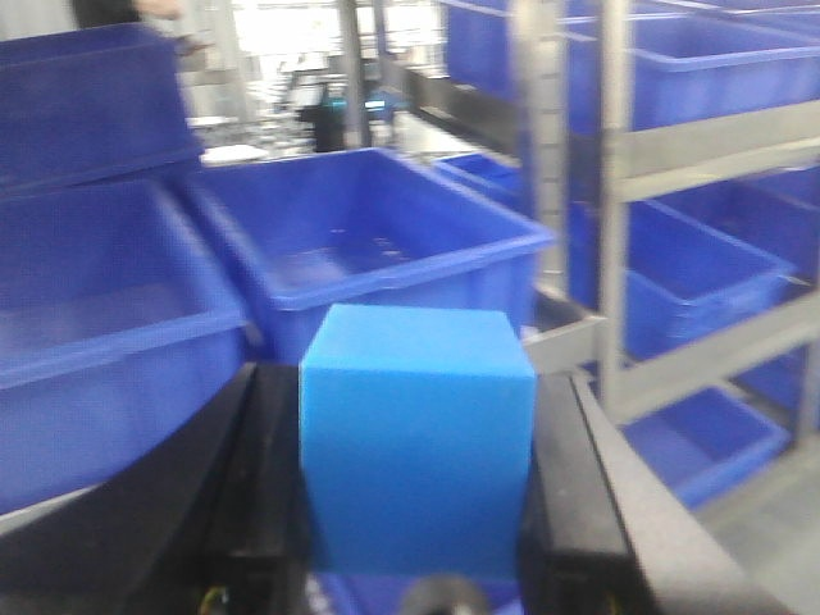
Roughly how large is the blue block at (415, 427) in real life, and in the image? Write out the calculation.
Real span ~ 4.4 cm
Endpoints: (411, 574), (420, 309)
Span in the image = sqrt((420 - 411)**2 + (574 - 309)**2) = 265 px
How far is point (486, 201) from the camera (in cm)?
83.8
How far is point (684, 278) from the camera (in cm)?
143.1
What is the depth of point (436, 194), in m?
0.928
